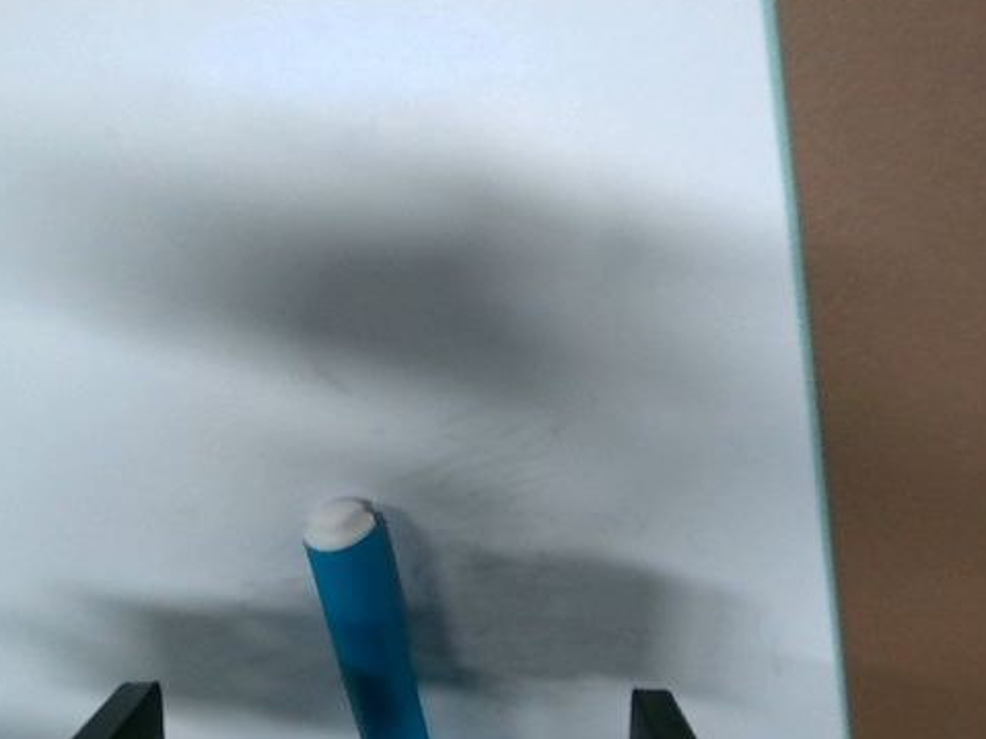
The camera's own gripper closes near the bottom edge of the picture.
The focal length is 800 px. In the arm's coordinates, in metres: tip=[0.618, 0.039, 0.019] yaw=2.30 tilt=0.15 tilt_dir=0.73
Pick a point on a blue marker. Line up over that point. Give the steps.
Blue marker: pixel (379, 692)
Spot straight below the gripper: (406, 675)
Gap right in the image: about -0.006 m
Gap up in the image: about -0.002 m
Image right, in the arm's axes = (cos(yaw), sin(yaw)) = (cos(2.30), sin(2.30)) = (-0.666, 0.746)
Image up, in the arm's axes = (-sin(yaw), cos(yaw)) = (-0.746, -0.666)
Move = gap right * image right + gap up * image up = -0.006 * (-0.666, 0.746) + (-0.002) * (-0.746, -0.666) = (0.005, -0.003) m
Goal = tip + move = (0.618, 0.039) + (0.005, -0.003) = (0.623, 0.036) m
Length of the move = sqrt(0.005^2 + (-0.003)^2) = 0.006 m
Lined up before the move (within 0.02 m)? 0.006 < 0.02, so yes
